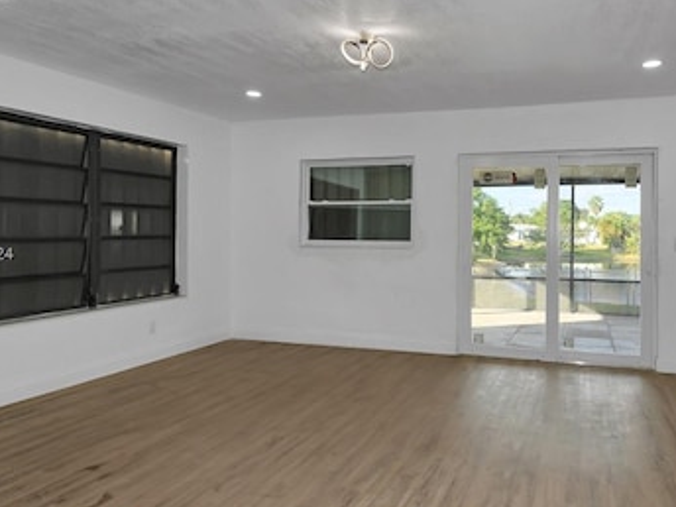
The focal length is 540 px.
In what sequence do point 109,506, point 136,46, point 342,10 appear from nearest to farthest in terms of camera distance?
point 109,506 < point 342,10 < point 136,46

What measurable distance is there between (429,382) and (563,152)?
2.81 meters

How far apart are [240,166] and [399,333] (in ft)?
9.75

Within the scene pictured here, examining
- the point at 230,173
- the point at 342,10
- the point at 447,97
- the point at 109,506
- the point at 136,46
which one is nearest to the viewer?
the point at 109,506

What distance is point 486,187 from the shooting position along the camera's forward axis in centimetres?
601

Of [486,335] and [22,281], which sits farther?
[486,335]

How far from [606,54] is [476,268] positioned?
108 inches

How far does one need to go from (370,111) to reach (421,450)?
407 cm

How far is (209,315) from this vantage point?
22.5 feet

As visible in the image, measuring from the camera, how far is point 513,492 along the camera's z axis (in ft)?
9.19

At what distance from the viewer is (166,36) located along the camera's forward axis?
13.0ft

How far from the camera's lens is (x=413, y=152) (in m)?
6.26

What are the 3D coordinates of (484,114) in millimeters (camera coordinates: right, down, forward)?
(1653, -1542, 5915)

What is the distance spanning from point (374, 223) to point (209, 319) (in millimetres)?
2354

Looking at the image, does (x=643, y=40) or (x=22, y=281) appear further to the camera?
(x=22, y=281)

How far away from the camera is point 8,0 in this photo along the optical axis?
11.3 feet

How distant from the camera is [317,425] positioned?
3923mm

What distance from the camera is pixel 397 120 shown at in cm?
632

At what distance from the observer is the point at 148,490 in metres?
2.99

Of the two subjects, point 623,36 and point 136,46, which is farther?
point 136,46

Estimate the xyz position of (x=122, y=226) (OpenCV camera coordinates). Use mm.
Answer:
(-2200, -273, 5897)

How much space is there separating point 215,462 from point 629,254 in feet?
14.6

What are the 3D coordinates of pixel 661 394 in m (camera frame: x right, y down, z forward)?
(2.82, 1.22, 4.45)
